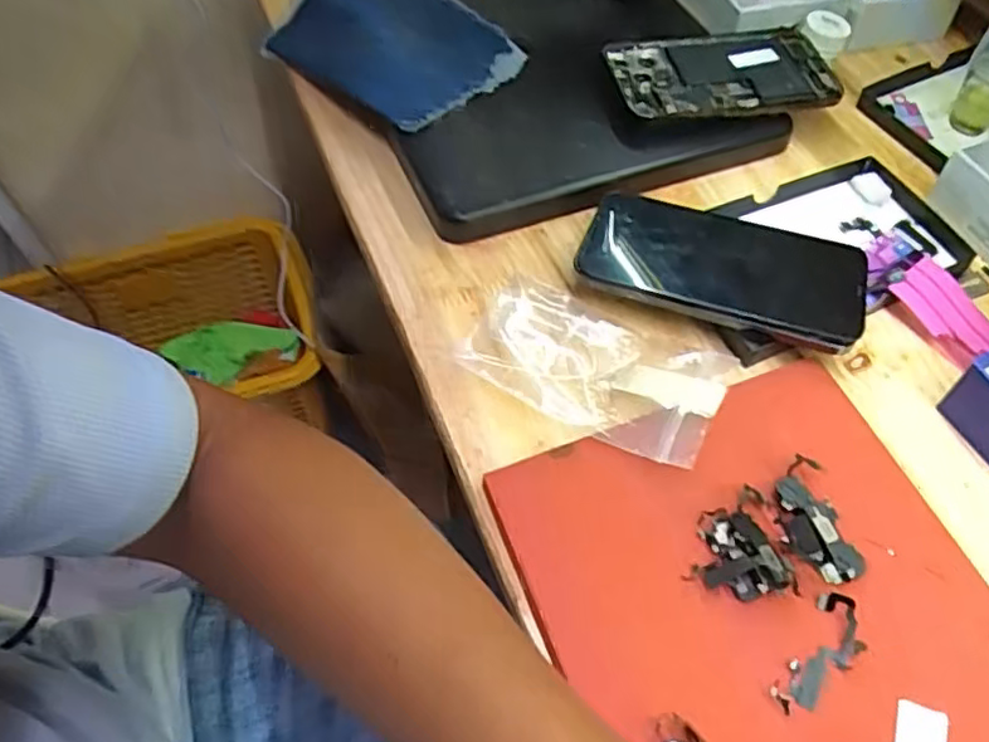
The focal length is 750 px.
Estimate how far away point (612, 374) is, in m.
0.377
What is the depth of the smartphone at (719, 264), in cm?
43.4
